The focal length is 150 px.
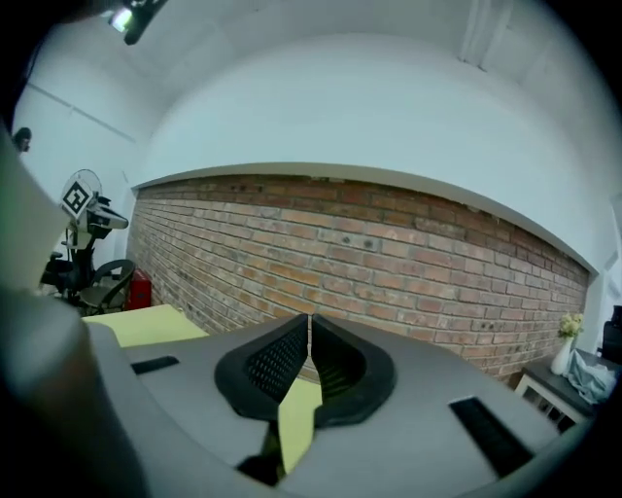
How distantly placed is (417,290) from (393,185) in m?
0.40

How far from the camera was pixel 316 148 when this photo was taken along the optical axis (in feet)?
1.50

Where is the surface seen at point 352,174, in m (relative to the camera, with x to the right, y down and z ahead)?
(0.151, -0.257, 0.489)

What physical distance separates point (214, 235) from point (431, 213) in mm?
1045

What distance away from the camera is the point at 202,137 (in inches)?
26.55

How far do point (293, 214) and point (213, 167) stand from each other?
0.50m

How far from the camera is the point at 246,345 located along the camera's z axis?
0.06 meters

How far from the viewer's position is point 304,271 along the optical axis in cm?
57.7

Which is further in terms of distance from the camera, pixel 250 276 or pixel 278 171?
pixel 250 276

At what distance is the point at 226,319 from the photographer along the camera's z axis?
65.1cm

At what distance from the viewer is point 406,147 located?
377 millimetres

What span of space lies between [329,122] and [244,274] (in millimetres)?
740

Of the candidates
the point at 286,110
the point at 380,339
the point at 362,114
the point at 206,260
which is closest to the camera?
the point at 380,339

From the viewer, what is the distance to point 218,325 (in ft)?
2.18

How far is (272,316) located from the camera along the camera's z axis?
59.0 cm

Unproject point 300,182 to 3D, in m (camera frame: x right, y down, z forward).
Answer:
(-0.044, -0.283, 0.624)

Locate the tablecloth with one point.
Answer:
(146, 324)

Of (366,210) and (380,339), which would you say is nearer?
(380,339)
